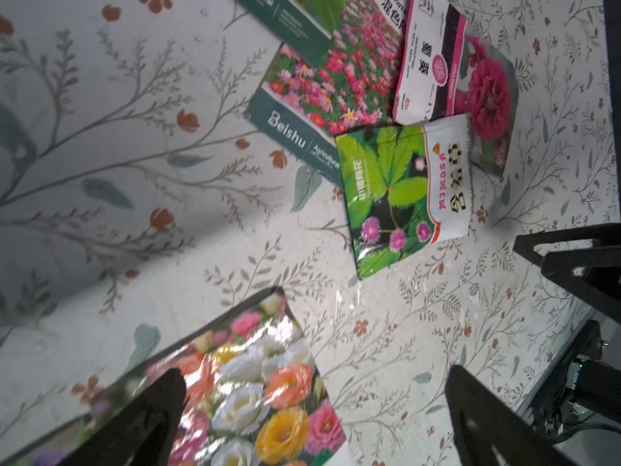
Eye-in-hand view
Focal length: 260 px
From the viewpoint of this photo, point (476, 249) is 27.6 centimeters away.
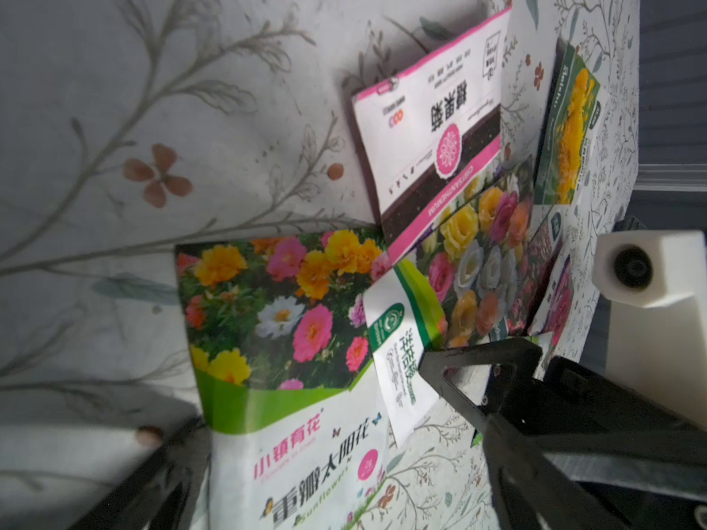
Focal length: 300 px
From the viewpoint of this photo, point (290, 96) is 9.3 centimeters away.
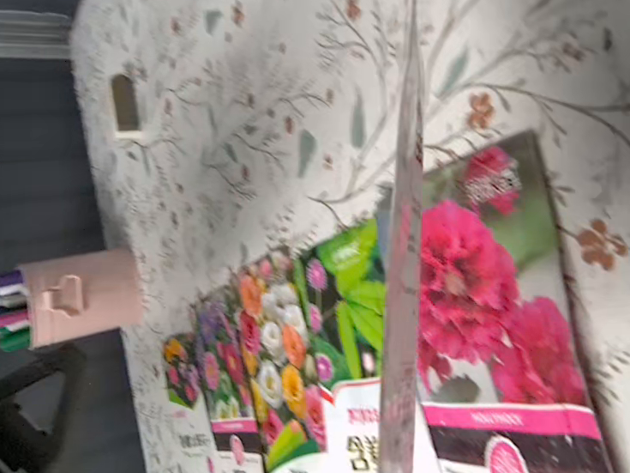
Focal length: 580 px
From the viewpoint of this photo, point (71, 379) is 32.1 centimeters away.
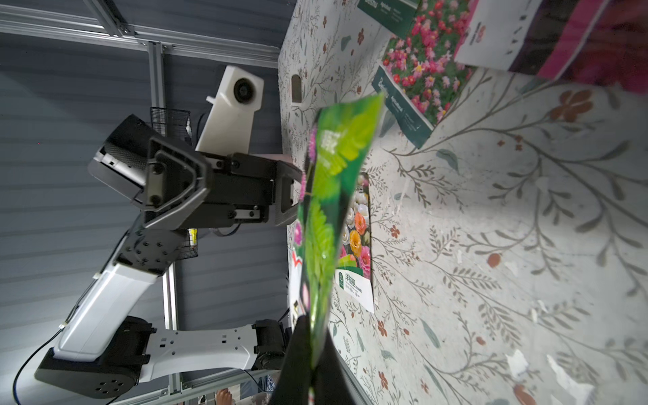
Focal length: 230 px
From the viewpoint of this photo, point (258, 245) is 79.2 centimeters away.
